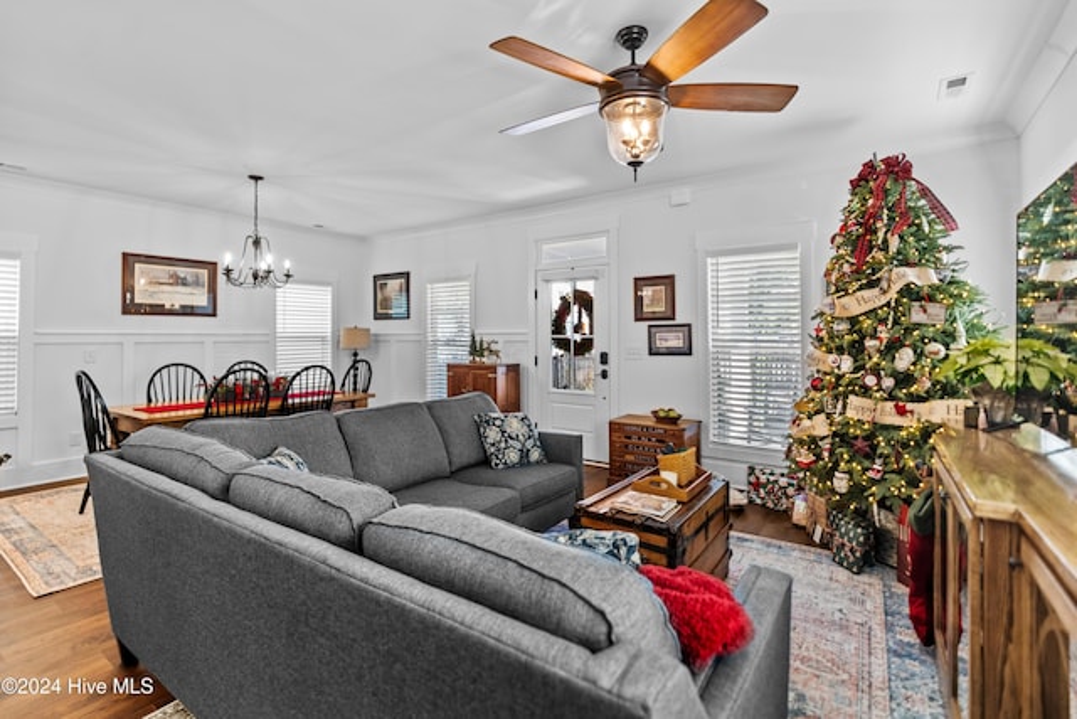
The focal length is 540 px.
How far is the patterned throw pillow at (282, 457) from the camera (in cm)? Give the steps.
Edges: (261, 459), (309, 470)
True span ≈ 21.2 cm
Span in the image = √((309 - 261)² + (470 - 459)²) = 49 px
Depth = focal length · true span / span in the image = 540 · 21.2 / 49 = 233.6 cm
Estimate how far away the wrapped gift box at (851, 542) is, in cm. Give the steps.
Edges: (851, 514), (852, 573)
True span ≈ 33.1 cm
Span in the image = √((852 - 851)² + (573 - 514)²) = 59 px
Depth = focal length · true span / span in the image = 540 · 33.1 / 59 = 302.9 cm
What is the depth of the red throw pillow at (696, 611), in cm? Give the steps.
Edges: (643, 564), (696, 671)
True span ≈ 22.4 cm
Span in the image = √((696 - 643)² + (671 - 564)²) = 119 px
Depth = focal length · true span / span in the image = 540 · 22.4 / 119 = 101.6 cm
